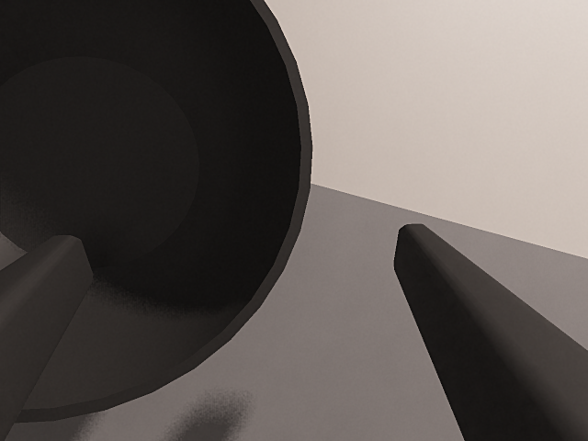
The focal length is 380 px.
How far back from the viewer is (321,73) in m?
0.139

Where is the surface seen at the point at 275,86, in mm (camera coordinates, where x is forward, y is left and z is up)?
(101, 5, 36)

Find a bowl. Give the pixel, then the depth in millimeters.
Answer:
[150, 178], 123 millimeters

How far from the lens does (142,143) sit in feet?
0.400

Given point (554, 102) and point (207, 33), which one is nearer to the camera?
point (207, 33)

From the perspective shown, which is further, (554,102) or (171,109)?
(554,102)

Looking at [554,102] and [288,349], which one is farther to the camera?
[554,102]

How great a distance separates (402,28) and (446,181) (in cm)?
6.1

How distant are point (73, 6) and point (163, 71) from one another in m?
0.028

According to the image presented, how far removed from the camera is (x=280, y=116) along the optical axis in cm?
10.3

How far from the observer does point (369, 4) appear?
142mm

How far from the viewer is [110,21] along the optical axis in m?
0.112

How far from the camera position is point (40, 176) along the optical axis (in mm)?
116

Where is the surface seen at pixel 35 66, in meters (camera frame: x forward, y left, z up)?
(0.114, 0.078, 0.046)

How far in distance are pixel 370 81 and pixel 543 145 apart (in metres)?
0.081

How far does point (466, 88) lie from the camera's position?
152mm

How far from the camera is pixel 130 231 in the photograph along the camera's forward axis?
122mm

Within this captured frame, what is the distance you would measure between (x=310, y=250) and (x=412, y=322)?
0.165 ft
